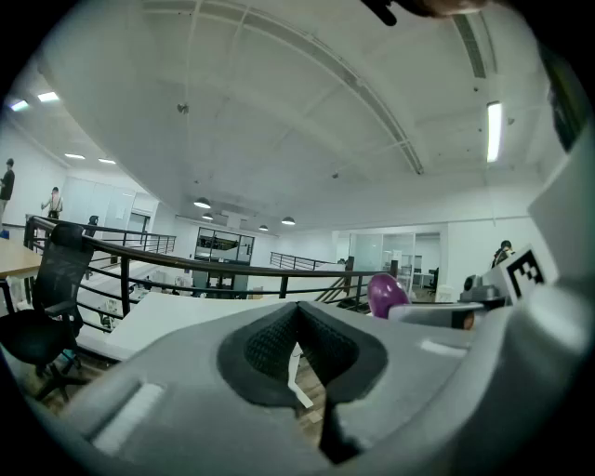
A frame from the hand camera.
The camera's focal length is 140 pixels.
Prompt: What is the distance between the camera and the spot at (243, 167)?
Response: 4.38 m

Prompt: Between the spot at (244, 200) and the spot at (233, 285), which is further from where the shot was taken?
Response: The spot at (233, 285)

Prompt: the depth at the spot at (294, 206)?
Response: 7.18 m

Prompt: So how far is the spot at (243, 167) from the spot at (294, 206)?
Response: 3.38 m

